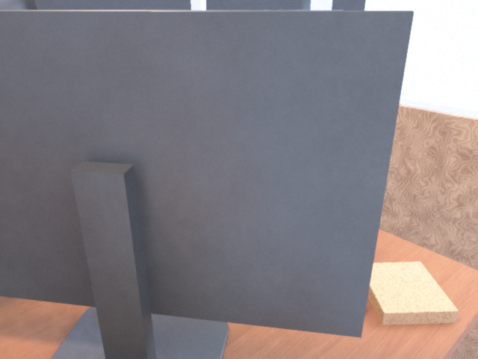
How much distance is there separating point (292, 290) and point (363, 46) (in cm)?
25.9

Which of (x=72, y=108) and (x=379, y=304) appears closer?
(x=72, y=108)

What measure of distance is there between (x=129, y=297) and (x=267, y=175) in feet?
0.686

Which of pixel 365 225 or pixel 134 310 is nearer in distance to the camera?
pixel 365 225

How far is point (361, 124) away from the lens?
0.354 meters

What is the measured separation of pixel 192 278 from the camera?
0.453m

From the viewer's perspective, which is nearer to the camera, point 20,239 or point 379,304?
point 20,239

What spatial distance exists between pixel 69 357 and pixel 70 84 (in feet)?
1.160

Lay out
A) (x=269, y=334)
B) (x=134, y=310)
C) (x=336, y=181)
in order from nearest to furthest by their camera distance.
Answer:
(x=336, y=181), (x=134, y=310), (x=269, y=334)

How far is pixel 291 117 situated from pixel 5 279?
410 mm

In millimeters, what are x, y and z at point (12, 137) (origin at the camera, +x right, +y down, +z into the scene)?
(-236, -44, 415)

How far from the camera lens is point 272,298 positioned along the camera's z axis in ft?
1.464

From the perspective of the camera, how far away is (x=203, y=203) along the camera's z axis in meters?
0.411

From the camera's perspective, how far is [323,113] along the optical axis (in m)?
0.355

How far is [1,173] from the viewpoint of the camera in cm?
43.5

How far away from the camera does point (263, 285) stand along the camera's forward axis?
1.446ft

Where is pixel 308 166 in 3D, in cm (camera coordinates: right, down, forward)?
(6.6, -1.2, 37.7)

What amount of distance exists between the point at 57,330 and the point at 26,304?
0.292 feet

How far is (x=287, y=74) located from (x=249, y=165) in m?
0.093

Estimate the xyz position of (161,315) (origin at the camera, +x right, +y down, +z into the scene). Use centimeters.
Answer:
(-11.3, 20.0, 58.4)

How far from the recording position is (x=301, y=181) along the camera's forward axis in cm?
38.4

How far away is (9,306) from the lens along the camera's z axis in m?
0.618

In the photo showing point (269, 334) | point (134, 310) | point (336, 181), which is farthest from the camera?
point (269, 334)
